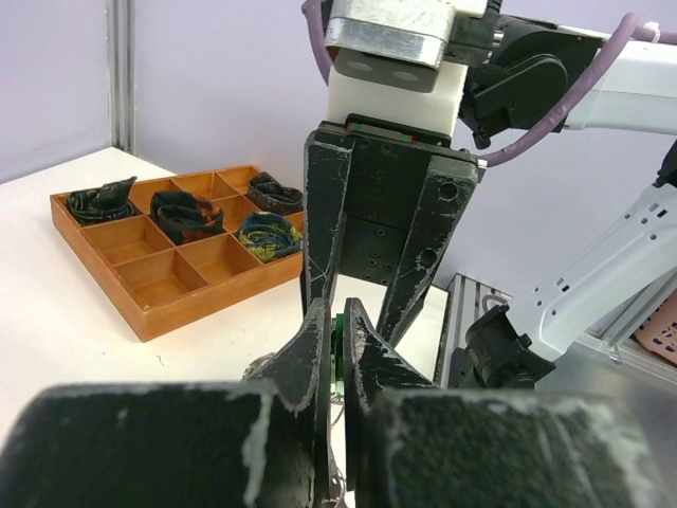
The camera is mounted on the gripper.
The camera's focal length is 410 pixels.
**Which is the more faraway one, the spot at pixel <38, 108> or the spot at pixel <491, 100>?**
The spot at pixel <38, 108>

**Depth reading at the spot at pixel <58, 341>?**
0.443 m

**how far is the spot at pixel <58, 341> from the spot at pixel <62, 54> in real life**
0.493 m

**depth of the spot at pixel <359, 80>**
0.179 m

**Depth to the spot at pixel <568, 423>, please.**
0.032 m

